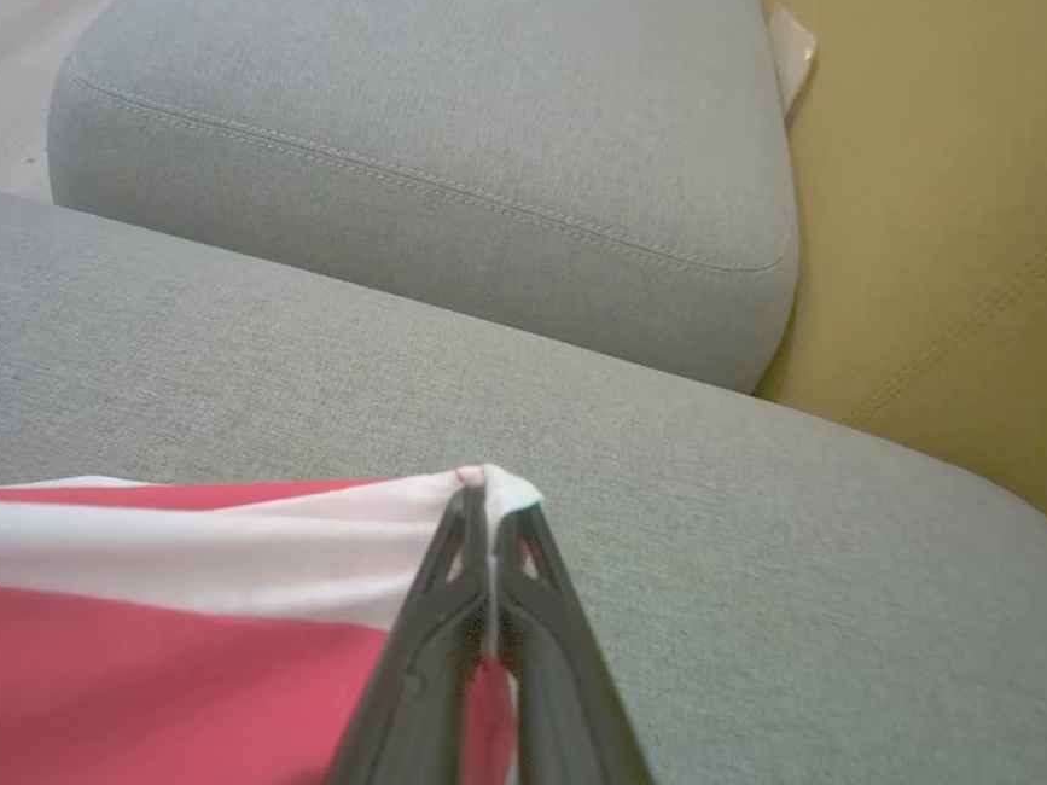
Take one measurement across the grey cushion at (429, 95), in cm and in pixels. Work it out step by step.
Actual size ≈ 52.4 cm
Opposite edges: (111, 8), (794, 196)
Size in the image = sqrt((794 - 111)^2 + (196 - 8)^2) = 708 px
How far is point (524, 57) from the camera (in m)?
0.457
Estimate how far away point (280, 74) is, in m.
0.407
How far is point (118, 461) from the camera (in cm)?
19.9
